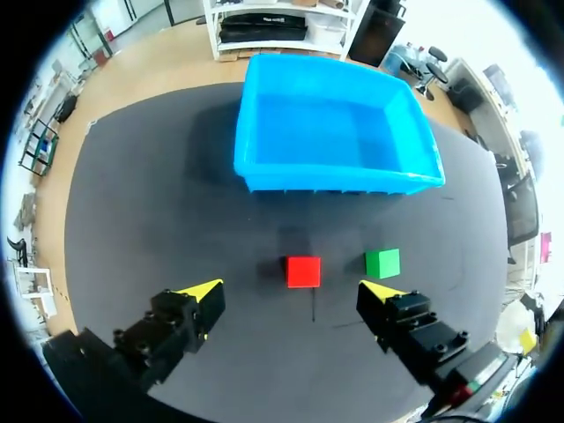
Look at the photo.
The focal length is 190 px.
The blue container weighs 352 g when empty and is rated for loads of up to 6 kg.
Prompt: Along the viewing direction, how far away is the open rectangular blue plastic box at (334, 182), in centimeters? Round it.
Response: I'd say 18 cm.

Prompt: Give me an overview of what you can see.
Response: A dark grey work surface holds an open blue plastic container near the top and two small cubes, one red and one green, in the middle. Two black grippers with yellow tips reach in from the lower left and lower right. Around the surface there is a cluttered room with a pale wooden-looking floor, white shelving and a dark chair.

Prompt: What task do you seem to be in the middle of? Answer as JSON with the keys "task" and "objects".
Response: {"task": "probably picking up the cubes and putting them in the container", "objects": ["red cube", "green cube", "blue container"]}

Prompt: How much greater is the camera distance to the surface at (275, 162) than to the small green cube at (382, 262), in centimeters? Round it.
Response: Depth difference is 3 cm.

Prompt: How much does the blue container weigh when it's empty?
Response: The blue container weighs 352 g when empty.

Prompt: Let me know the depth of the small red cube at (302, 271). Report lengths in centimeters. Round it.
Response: It's about 17 cm away.

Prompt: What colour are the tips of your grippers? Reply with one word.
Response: Yellow

